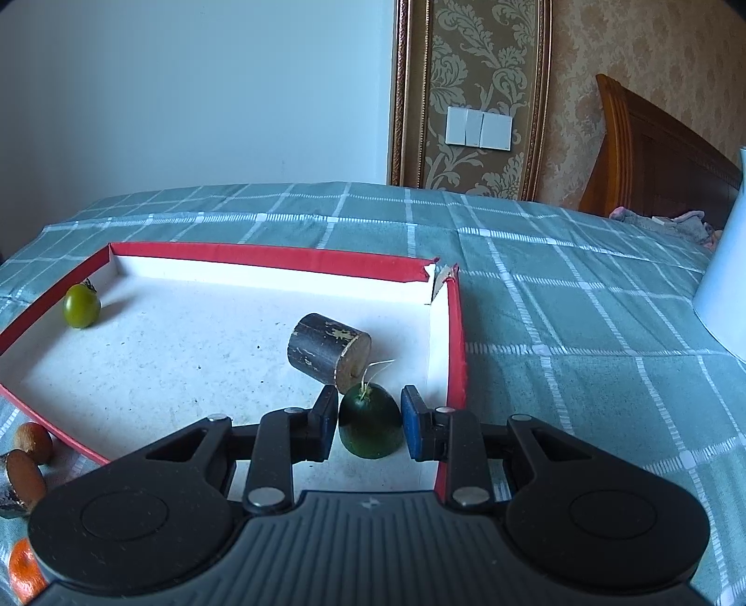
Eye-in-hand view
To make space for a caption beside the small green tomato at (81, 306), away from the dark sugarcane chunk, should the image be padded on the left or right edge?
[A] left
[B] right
[A] left
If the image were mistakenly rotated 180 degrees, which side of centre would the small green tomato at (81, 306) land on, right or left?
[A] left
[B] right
[B] right
